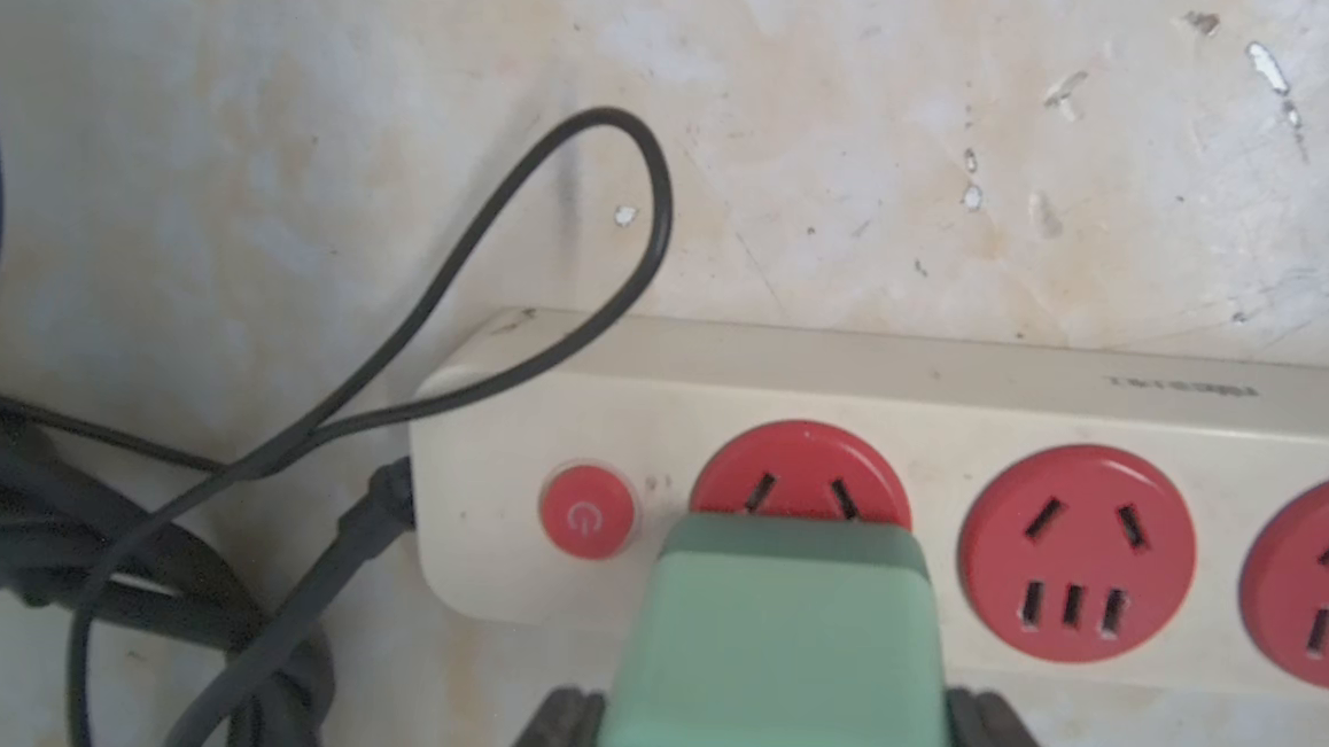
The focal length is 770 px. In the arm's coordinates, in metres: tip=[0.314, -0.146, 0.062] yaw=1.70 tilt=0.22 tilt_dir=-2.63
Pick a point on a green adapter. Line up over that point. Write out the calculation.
Green adapter: at (771, 654)
Where the gripper would land: (749, 707)
Error right in the picture: about 0.003 m
Error up in the picture: about 0.011 m
Picture right, in the arm's axes = (cos(yaw), sin(yaw)) = (cos(1.70), sin(1.70)) = (-0.129, 0.992)
Picture up, in the arm's axes = (-sin(yaw), cos(yaw)) = (-0.992, -0.129)
Move = error right * picture right + error up * picture up = 0.003 * (-0.129, 0.992) + 0.011 * (-0.992, -0.129) = (-0.011, 0.002) m
Goal = tip + move = (0.314, -0.146) + (-0.011, 0.002) = (0.303, -0.144) m
Length of the move = sqrt((-0.011)^2 + 0.002^2) = 0.011 m
Lined up already (within 0.02 m)? 0.011 < 0.02, so yes
